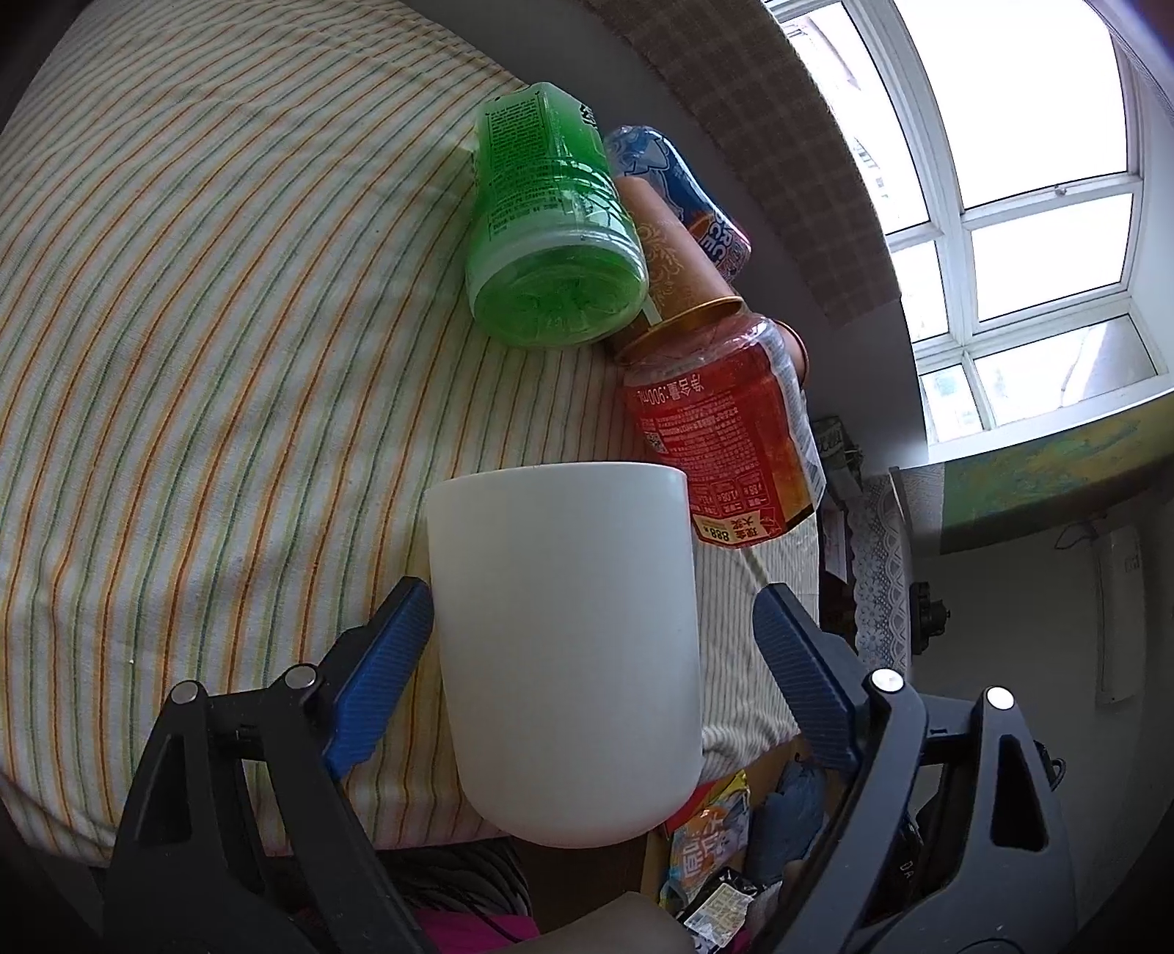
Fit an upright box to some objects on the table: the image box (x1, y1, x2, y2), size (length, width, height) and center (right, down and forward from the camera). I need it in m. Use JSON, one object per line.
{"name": "white cup", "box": [426, 462, 701, 848], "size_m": [0.091, 0.046, 0.070], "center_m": [-0.013, 0.048, 0.110]}

